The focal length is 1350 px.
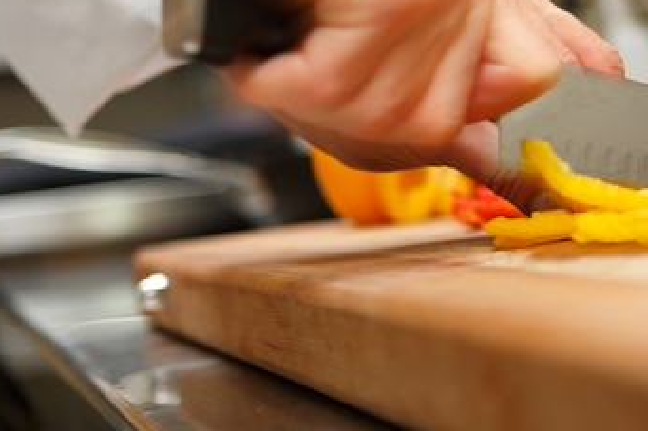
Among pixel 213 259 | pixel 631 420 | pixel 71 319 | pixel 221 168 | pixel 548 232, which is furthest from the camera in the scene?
pixel 221 168

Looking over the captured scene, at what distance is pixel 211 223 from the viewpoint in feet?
4.81

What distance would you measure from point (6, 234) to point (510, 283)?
1123 mm

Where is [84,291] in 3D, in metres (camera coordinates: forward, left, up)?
(1.22, 0.22, -0.07)

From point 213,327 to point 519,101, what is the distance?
0.76 ft

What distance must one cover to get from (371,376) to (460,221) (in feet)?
1.01

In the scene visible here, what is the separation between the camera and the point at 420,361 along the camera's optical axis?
1.41 ft

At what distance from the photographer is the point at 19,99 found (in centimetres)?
267

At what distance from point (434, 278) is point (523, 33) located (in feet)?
0.38

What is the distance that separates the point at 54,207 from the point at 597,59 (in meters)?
0.97

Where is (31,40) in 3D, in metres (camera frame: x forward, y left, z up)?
(0.79, 0.17, 0.10)

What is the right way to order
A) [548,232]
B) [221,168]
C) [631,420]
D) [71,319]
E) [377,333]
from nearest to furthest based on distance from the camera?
[631,420]
[377,333]
[548,232]
[71,319]
[221,168]

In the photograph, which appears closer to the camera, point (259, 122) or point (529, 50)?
point (529, 50)

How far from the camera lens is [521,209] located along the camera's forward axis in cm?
64

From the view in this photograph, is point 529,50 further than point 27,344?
No

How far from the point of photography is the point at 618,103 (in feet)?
2.09

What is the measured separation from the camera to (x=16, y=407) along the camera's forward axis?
1.22 meters

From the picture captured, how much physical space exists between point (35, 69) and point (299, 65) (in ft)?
1.13

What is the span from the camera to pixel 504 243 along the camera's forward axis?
61 cm

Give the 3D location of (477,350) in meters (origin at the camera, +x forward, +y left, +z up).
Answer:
(0.39, -0.04, -0.04)

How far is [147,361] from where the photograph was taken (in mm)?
723

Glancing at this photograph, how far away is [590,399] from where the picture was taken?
1.09 ft

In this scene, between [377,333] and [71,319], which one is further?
[71,319]
